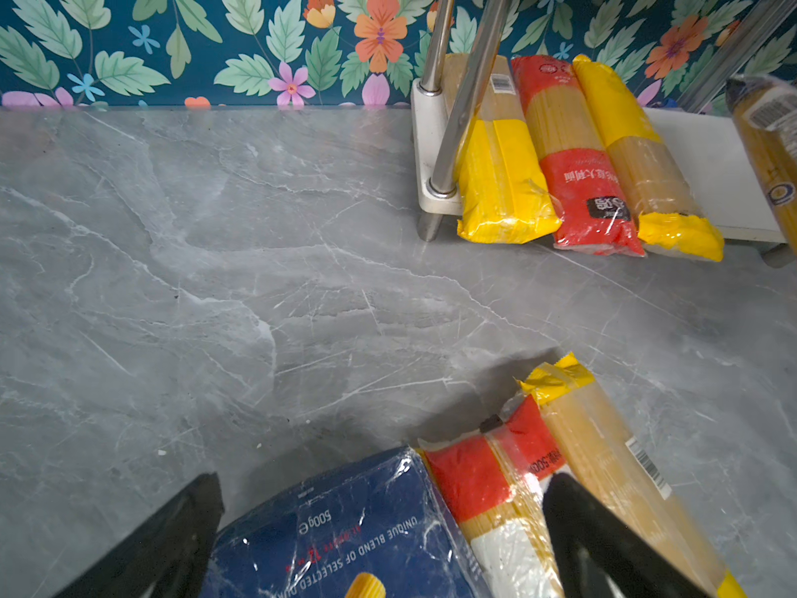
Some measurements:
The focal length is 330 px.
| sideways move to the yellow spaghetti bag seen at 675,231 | right 25.7 centimetres |
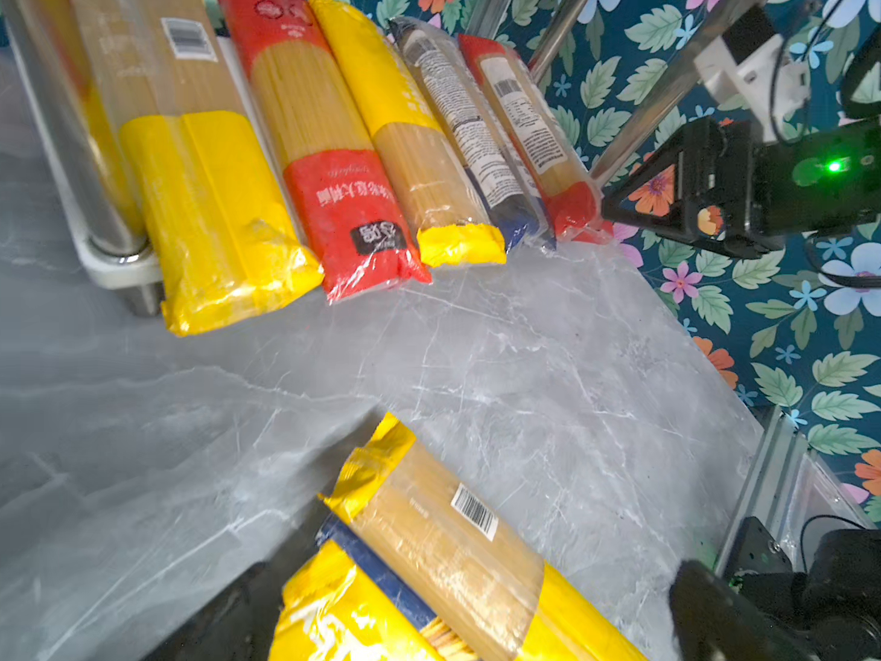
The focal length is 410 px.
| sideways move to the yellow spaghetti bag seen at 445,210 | left 3.1 centimetres |
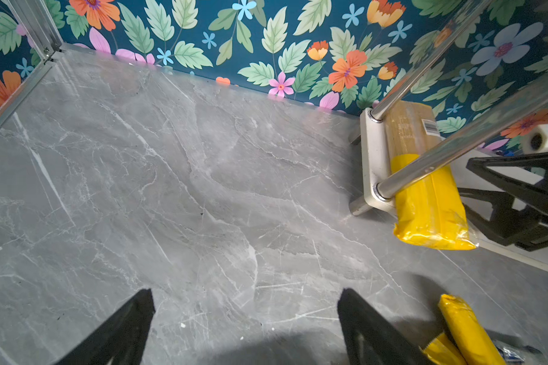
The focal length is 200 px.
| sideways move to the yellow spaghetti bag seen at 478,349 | right 27.7 centimetres |
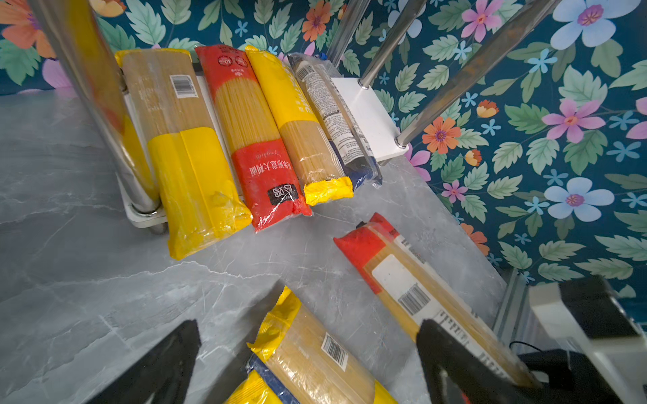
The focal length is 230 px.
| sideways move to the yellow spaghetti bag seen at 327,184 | right 2.0 centimetres |
